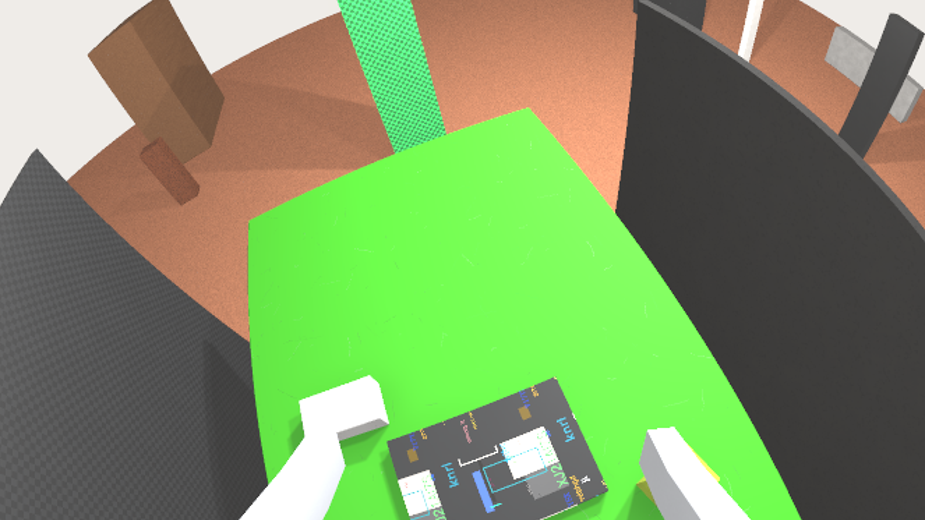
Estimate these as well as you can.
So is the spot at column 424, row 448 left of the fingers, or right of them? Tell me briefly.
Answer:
My answer: left.
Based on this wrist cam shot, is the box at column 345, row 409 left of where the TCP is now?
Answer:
Yes.
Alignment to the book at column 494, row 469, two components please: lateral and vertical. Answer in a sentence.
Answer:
Correction is 0.3 centimetres right and 21.1 centimetres down.
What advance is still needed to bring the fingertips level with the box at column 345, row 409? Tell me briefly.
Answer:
Around 26.4 centimetres to go.
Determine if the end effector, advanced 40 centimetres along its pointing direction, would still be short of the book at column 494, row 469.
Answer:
No.
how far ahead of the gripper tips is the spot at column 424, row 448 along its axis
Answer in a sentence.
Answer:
It's 23.6 centimetres.
